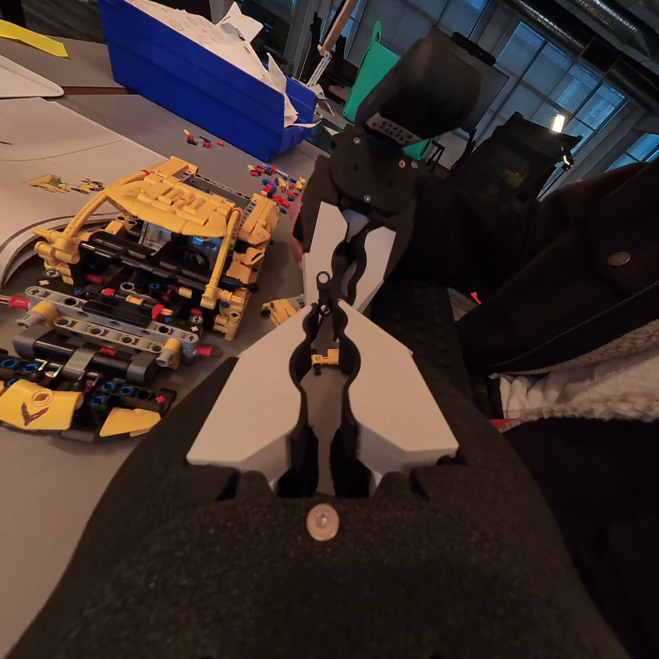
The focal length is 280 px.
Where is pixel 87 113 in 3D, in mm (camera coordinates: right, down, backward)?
(-299, -267, -342)

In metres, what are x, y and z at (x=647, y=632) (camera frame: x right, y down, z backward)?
(0.166, 0.157, -0.144)

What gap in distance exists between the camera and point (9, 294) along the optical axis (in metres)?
0.168

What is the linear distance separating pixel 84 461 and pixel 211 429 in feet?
0.374

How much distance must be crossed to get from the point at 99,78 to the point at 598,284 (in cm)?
71.2

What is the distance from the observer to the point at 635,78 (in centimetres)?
420.8

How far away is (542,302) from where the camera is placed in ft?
0.949

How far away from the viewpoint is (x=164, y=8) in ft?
1.424

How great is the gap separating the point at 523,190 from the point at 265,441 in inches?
51.11

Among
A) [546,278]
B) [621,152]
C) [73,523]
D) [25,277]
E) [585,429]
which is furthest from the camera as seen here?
[621,152]

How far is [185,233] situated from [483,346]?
340 millimetres

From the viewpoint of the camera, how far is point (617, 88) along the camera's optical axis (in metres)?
4.478

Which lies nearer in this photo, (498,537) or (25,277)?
(498,537)

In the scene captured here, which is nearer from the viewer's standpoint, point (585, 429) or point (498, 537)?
point (498, 537)

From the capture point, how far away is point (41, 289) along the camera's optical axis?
0.150m

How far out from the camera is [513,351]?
0.319m

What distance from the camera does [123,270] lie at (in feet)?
0.655

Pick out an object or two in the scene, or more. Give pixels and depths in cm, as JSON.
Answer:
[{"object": "half-built yellow car", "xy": [160, 221], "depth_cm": 16.8}, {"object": "thin black link", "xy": [323, 290], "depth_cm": 15.6}, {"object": "grey table", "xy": [71, 499], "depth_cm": 12.3}, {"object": "instruction booklet", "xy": [53, 142], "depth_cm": 27.5}]
